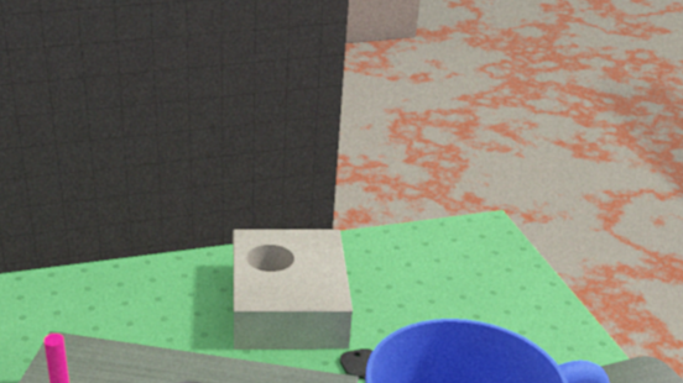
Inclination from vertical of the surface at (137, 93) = 0 deg
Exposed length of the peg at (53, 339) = 4.4 cm
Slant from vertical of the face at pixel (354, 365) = 90 deg
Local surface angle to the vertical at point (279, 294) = 90 deg
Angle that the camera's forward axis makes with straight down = 60 deg
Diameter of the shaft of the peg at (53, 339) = 0.8 cm
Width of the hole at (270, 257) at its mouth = 2.6 cm
